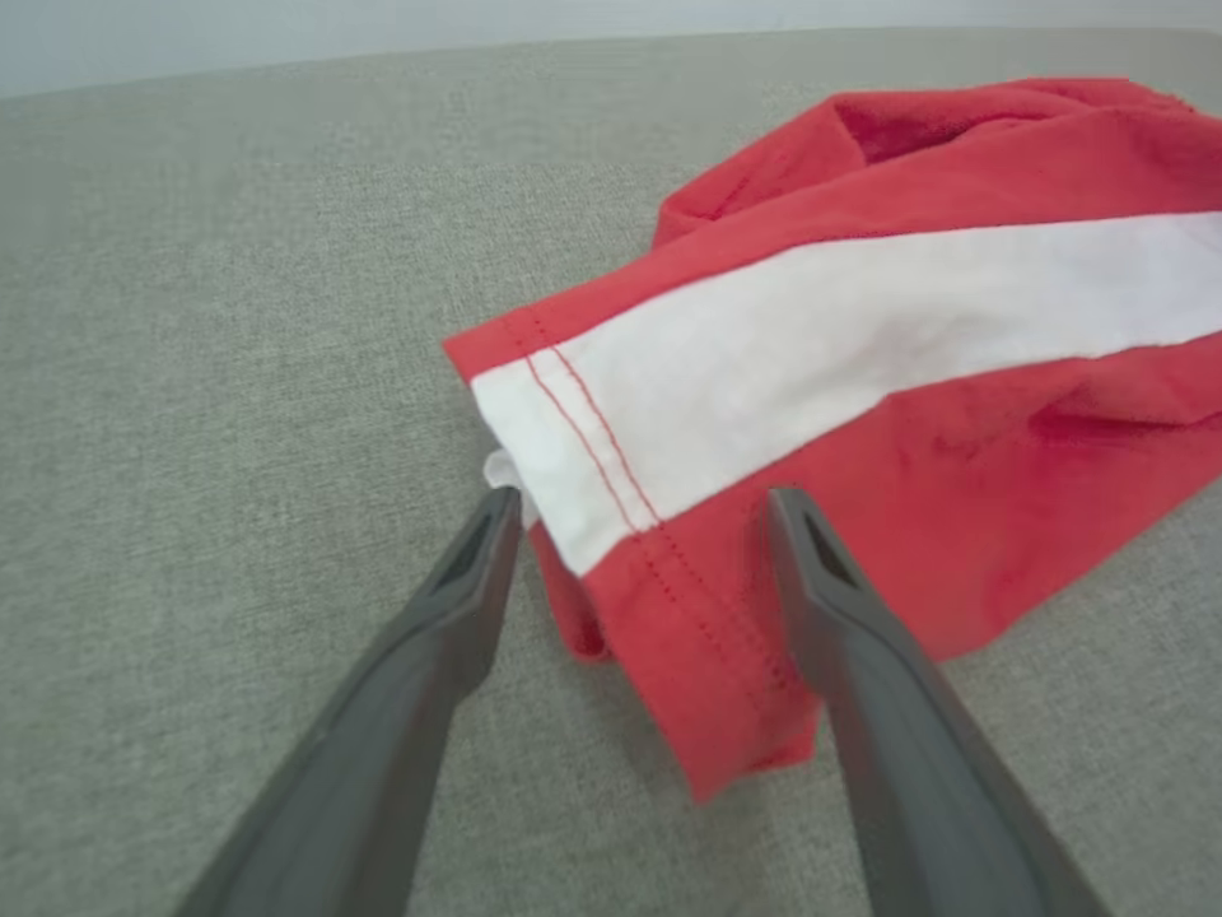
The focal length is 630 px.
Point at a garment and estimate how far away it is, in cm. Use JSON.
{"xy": [976, 313], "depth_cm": 13.2}
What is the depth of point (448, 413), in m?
0.144
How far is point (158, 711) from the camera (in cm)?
10.7
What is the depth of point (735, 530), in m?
0.103
